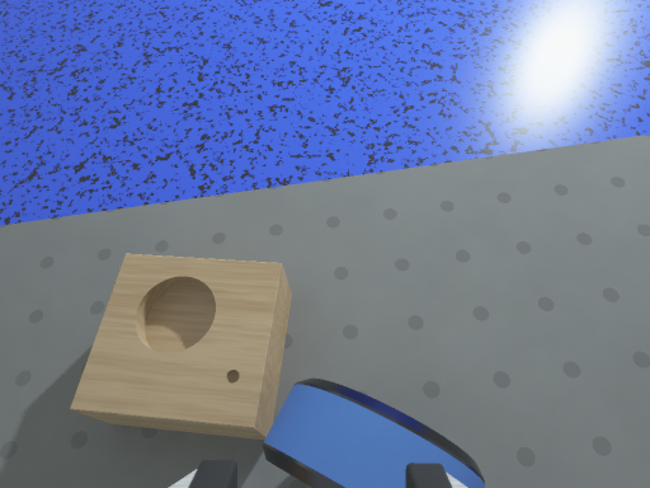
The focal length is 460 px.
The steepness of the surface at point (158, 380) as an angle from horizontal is 0 degrees.
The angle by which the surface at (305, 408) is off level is 43 degrees.
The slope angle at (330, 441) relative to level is 20 degrees.
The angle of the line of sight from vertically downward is 30 degrees.
